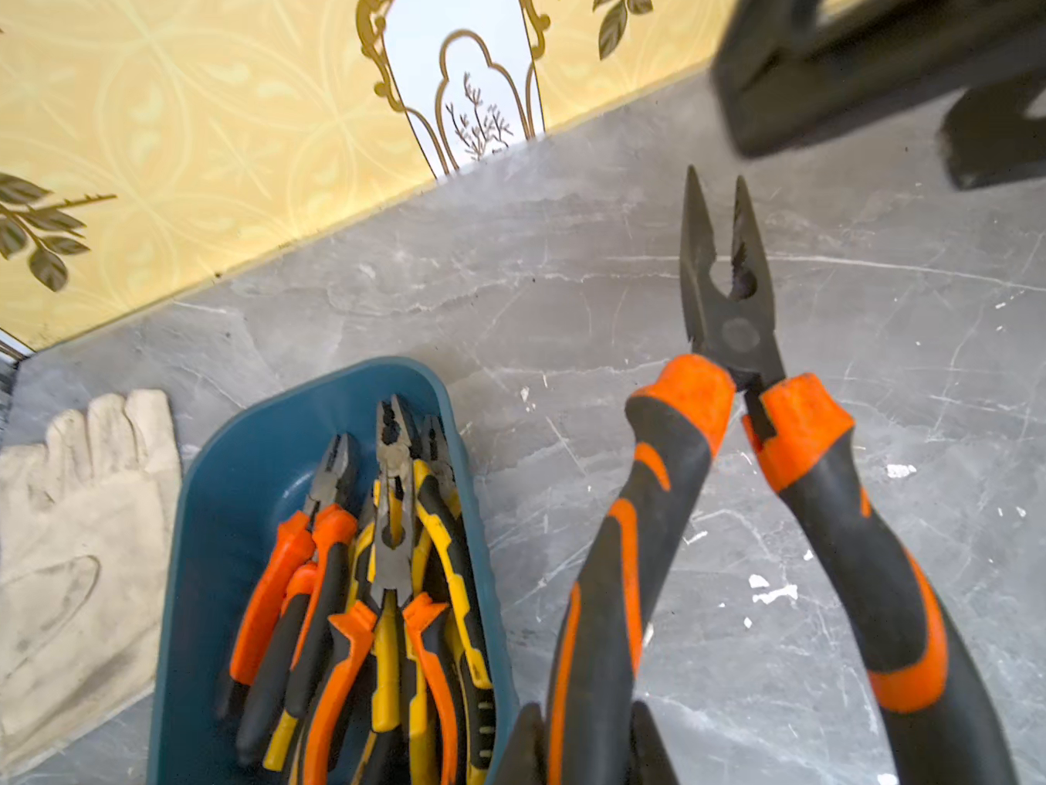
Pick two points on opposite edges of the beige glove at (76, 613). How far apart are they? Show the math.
Real size ≈ 24.6 cm
Edge pixels: (68, 743), (91, 402)
Size in pixels = √((91 − 68)² + (743 − 402)²) = 342 px
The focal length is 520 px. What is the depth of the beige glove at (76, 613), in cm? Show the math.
Depth = focal length × real size / size in pixels = 520 × 24.6 / 342 = 37.4 cm
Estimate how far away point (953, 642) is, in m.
0.08
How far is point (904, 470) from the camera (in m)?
0.29
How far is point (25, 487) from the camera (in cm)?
39.6
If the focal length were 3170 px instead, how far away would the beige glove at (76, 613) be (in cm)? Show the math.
Depth = focal length × real size / size in pixels = 3170 × 24.6 / 342 = 228.0 cm
